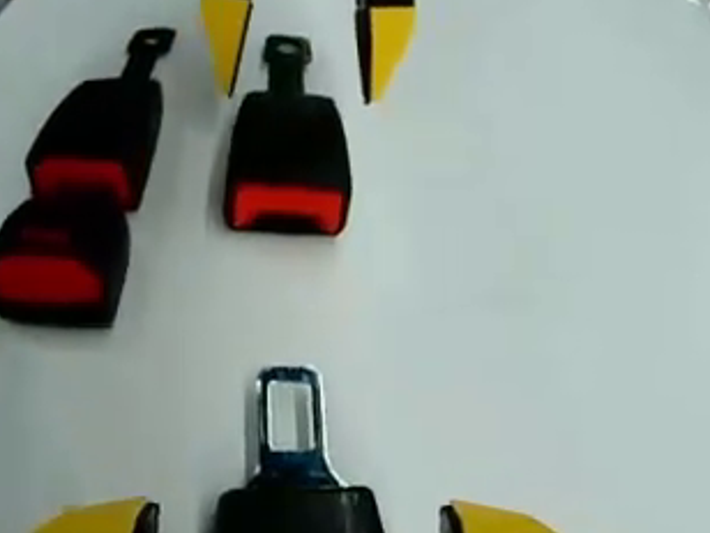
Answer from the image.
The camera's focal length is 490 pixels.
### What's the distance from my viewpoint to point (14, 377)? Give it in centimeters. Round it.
Roughly 15 centimeters.

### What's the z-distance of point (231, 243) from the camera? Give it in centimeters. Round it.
Roughly 20 centimeters.

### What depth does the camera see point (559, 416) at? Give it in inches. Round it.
Roughly 7 inches.

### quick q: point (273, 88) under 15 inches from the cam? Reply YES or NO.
YES.

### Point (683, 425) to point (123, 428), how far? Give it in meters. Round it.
Roughly 0.26 meters.

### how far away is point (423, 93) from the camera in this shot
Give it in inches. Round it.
Roughly 11 inches.

